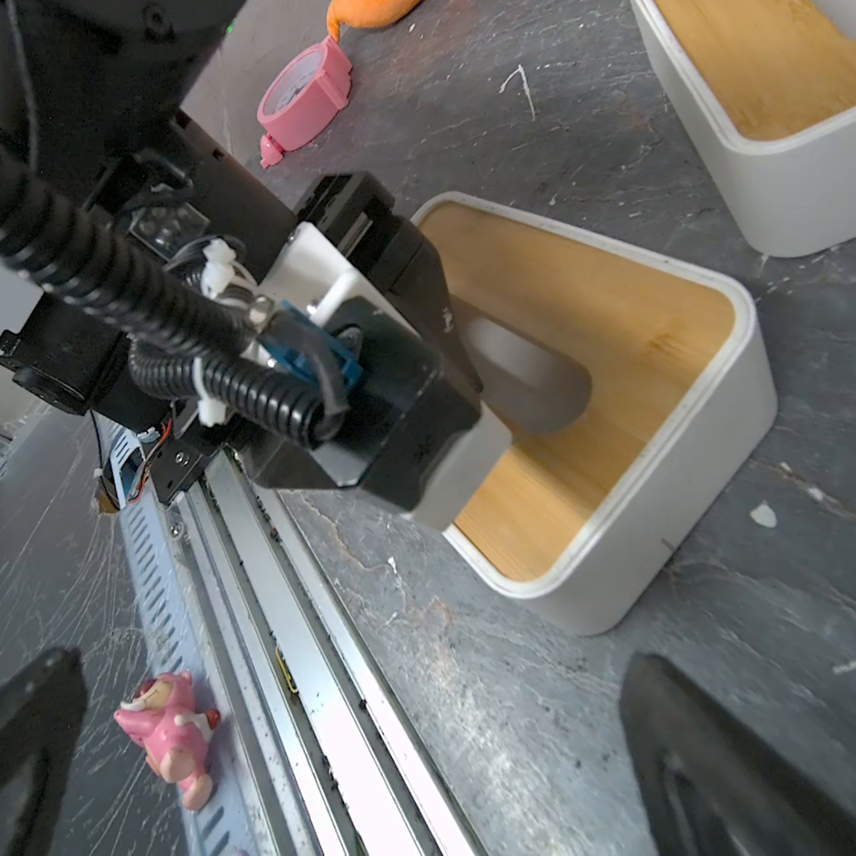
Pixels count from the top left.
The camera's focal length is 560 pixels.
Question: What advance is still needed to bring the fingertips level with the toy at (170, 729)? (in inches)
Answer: ~4.2 inches.

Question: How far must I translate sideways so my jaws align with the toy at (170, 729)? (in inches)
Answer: Left by 3.7 inches.

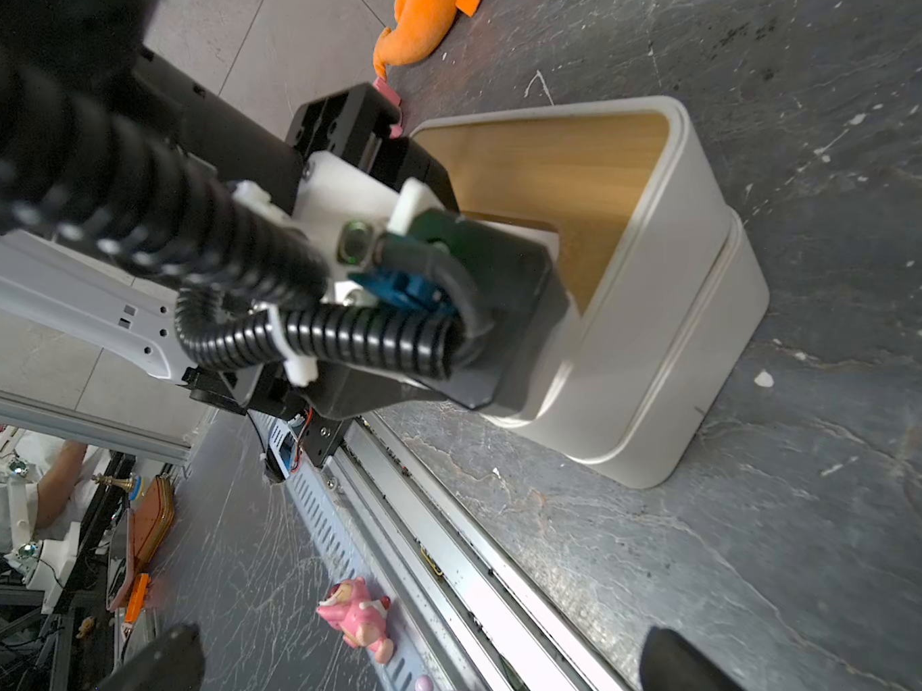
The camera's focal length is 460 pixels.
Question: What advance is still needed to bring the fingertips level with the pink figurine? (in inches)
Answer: ~6.0 inches.

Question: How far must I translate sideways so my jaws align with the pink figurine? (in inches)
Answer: Left by 2.1 inches.

